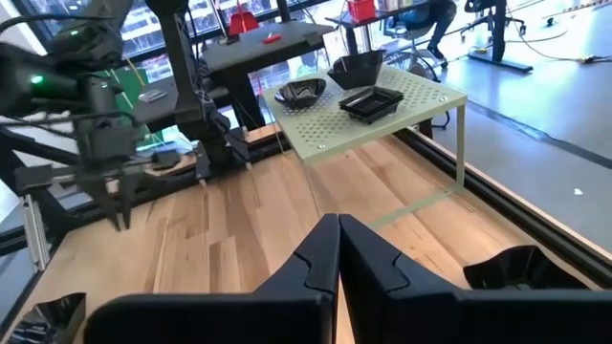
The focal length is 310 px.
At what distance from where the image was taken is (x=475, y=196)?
17.73 inches

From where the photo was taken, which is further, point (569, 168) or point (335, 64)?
point (569, 168)

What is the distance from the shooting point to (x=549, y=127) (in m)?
1.967

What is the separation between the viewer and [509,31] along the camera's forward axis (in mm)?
3333

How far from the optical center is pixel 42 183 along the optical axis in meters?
0.374

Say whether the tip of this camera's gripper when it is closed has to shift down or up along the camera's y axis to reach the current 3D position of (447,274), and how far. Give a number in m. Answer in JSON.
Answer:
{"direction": "down", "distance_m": 0.100}

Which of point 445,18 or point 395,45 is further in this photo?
point 395,45

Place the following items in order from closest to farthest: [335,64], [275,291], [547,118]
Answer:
[275,291], [335,64], [547,118]

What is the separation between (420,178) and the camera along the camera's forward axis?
517 millimetres

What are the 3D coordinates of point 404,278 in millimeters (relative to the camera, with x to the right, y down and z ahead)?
(19, 21, 62)

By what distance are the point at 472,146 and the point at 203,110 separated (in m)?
1.872

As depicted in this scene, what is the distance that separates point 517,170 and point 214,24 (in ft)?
9.187

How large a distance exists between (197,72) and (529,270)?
2.082 feet

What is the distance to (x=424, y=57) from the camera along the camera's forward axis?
317.8cm

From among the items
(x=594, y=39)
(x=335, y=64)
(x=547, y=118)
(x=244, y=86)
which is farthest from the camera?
(x=594, y=39)

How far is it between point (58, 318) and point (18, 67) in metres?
0.327

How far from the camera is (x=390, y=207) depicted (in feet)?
1.567

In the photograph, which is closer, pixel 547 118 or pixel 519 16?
pixel 547 118

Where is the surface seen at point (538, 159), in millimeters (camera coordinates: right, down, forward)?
(1294, -84, 1757)

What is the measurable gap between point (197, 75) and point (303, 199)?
33.7 centimetres

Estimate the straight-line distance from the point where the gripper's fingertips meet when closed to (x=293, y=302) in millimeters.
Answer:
75

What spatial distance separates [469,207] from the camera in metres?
0.437

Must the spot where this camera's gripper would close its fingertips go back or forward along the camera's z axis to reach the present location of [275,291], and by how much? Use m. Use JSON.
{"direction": "back", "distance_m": 0.053}

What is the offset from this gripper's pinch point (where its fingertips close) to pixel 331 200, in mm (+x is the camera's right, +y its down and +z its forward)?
(22, 26, 419)

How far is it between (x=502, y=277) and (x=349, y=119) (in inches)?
10.03

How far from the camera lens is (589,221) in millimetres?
1356

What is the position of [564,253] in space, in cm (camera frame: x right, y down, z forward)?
(27.8, 8.8, 33.9)
